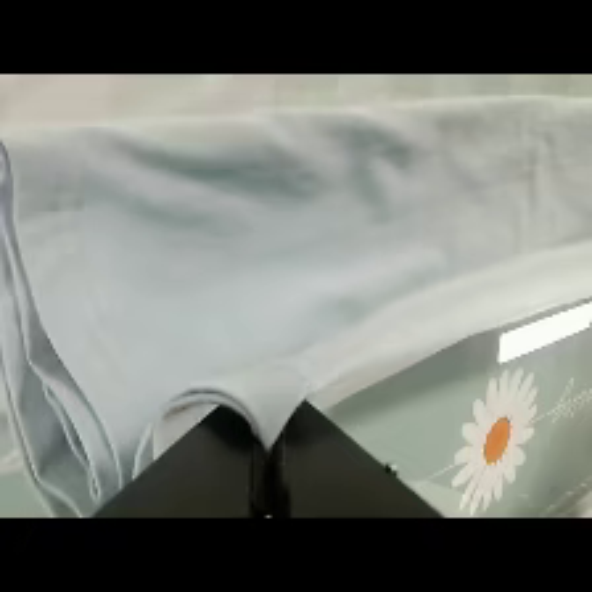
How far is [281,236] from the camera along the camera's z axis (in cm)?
30.7

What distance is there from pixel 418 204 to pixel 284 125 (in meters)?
0.114

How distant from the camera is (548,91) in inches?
16.95

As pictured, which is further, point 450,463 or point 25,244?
point 450,463

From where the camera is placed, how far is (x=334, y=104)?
0.309m

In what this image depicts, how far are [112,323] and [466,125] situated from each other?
0.246 m

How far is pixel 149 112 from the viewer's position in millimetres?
247

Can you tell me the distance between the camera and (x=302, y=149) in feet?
0.980

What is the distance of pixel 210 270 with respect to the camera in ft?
0.935

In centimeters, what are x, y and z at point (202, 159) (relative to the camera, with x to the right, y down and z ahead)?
(-3.1, -6.1, 26.6)

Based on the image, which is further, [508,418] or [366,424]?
[508,418]

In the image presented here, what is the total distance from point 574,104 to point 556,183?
0.188 ft

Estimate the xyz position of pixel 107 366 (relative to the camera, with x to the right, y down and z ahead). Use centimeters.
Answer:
(-6.9, 2.4, 25.9)

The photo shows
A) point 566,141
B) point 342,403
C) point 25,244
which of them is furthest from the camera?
point 566,141

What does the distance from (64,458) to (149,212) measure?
10.4cm

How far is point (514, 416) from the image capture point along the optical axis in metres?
0.508

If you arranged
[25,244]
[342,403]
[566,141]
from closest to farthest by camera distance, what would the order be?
[25,244] < [342,403] < [566,141]

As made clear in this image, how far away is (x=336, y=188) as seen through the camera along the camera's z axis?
0.322m

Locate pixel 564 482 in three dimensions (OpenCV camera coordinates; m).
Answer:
(0.278, 0.170, 0.611)

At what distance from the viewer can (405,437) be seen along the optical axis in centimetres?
41.1

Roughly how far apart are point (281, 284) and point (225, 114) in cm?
8.6

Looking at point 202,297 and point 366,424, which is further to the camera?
point 366,424

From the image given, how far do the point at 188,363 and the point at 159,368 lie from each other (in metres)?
0.015
